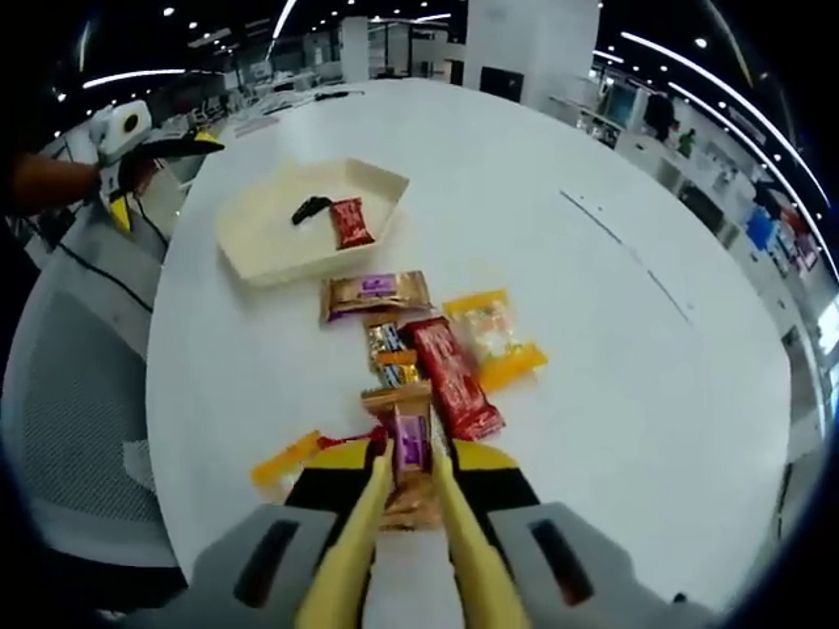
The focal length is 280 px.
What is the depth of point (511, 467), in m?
0.078
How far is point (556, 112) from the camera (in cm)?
187.1
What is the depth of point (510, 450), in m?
0.156
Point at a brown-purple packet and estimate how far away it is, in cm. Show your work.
Position in the image: (400, 291)
Endpoints: (321, 301), (426, 287)
Span in the image = √((426 - 321)² + (301 - 287)²) = 106 px
Actual span ≈ 8.3 cm
Distance = focal length × actual span / span in the image = 280 × 8.3 / 106 = 21.9 cm
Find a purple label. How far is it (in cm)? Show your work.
Position in the image: (374, 285)
Endpoints: (360, 286), (395, 284)
Span in the image = √((395 - 360)² + (286 - 284)²) = 35 px
Actual span ≈ 2.6 cm
Distance = focal length × actual span / span in the image = 280 × 2.6 / 35 = 20.8 cm
